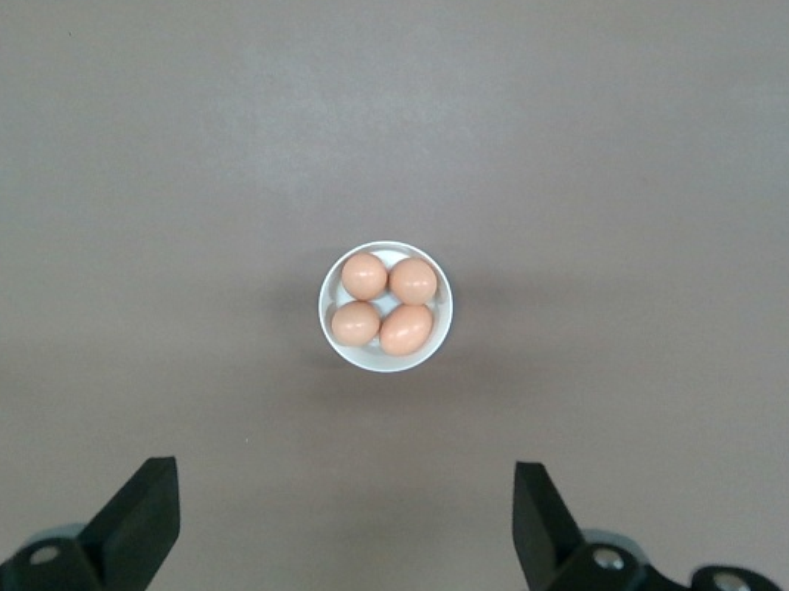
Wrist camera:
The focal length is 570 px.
In the eye-in-hand camera, the up/down gap between the gripper's aim and the top egg @ <363, 271> is 1.5 centimeters up.
For the fingertips to be even with the top egg @ <363, 271>, the arm must advance 34.2 centimeters.
The distance from the fingertips to the bowl @ <370, 355> is 36.5 centimeters.
